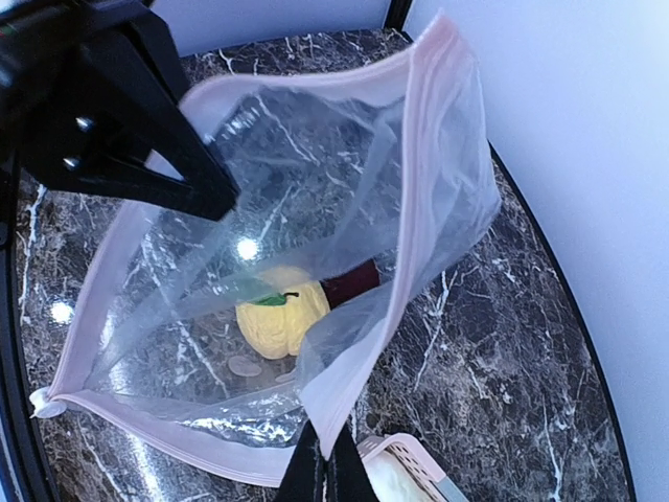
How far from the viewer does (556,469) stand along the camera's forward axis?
1.120 ft

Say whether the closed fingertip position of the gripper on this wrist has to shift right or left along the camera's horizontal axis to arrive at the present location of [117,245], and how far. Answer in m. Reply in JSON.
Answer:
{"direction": "left", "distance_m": 0.086}

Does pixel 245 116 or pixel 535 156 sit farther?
pixel 535 156

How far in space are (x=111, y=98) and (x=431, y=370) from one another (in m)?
0.385

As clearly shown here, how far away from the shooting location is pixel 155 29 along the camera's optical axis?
4.02 inches

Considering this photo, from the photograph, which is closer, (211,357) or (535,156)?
(211,357)

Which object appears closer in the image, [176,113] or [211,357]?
[176,113]

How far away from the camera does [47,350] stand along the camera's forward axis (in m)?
0.316

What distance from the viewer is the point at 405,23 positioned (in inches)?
24.84

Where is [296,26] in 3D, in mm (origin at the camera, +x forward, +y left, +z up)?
(586, 54, 425)

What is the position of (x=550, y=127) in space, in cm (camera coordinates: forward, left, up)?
(42.3, -32.4, 17.9)

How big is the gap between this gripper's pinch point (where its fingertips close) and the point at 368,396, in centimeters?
28.5

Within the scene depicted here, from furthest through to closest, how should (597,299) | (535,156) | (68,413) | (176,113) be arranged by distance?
(535,156)
(597,299)
(68,413)
(176,113)

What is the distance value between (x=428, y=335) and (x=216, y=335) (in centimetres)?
23.1

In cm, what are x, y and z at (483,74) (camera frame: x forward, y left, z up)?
(50.3, -26.2, 29.2)

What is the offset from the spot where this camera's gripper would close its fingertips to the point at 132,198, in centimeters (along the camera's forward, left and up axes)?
(3.1, 7.5, 7.3)

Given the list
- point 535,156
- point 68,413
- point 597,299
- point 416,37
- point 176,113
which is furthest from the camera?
point 416,37

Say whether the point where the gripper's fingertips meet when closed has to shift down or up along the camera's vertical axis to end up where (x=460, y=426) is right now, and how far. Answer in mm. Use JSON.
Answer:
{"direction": "down", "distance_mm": 146}

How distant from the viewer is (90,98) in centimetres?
8.5

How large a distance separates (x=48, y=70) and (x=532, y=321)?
51.4 centimetres

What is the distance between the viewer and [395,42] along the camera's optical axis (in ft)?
1.947

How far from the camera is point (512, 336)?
0.403 meters

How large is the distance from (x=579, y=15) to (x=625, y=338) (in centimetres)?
44.4

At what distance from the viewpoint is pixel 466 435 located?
1.150ft

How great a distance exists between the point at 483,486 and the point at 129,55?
0.480 meters

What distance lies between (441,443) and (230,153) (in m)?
0.370

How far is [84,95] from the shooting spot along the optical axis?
0.084 m
